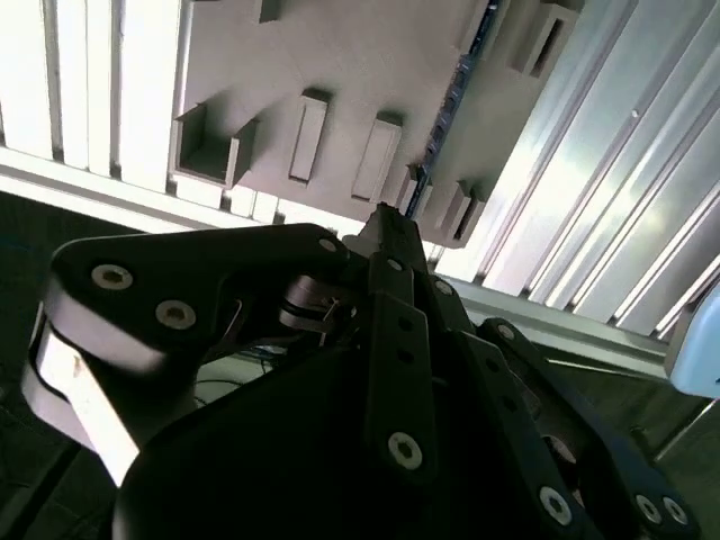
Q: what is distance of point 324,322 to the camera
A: 4.5 inches
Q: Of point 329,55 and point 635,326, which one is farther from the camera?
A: point 635,326
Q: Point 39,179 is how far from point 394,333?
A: 13.5 inches
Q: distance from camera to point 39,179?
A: 12.7 inches
